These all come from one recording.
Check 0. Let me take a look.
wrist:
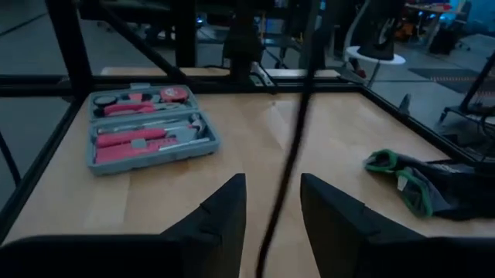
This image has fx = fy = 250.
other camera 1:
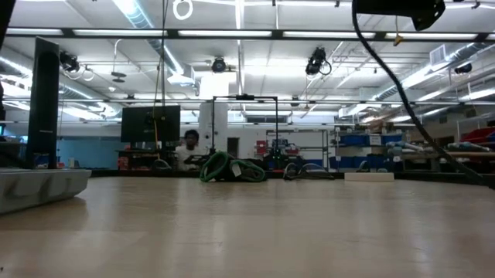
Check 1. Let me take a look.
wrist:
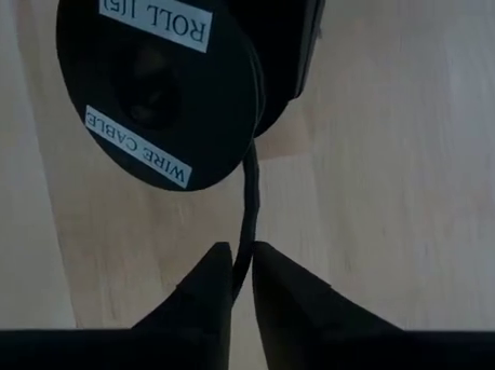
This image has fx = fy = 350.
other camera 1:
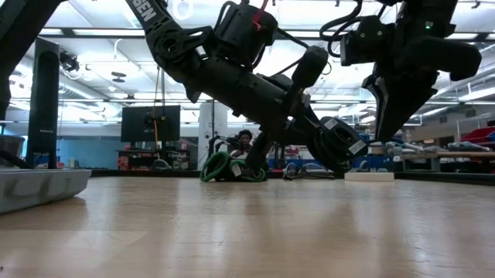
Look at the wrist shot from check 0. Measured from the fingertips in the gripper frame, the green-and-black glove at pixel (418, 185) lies 23.7 cm right, 13.6 cm down and 22.4 cm forward.
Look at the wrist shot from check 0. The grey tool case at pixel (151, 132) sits 43.4 cm from the camera.
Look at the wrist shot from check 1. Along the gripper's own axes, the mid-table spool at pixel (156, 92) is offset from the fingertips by 2.4 cm left, 4.9 cm up and 0.3 cm forward.
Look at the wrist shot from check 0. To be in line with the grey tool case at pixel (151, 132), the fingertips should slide 18.3 cm left.
